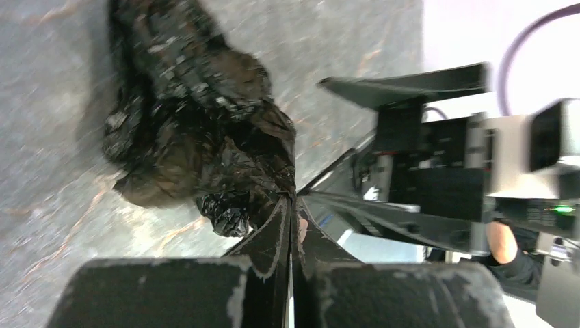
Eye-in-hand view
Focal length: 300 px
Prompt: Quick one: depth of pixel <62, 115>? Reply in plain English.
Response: Pixel <62, 115> appears at a camera distance of 16.0 cm.

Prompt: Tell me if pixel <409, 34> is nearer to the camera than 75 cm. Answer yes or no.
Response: yes

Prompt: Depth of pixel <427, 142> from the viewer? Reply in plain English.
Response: From the viewpoint of this photo, pixel <427, 142> is 25.3 cm away.

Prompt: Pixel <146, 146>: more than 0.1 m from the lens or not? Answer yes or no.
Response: yes

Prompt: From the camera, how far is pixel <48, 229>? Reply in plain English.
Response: The distance from the camera to pixel <48, 229> is 16.2 cm.

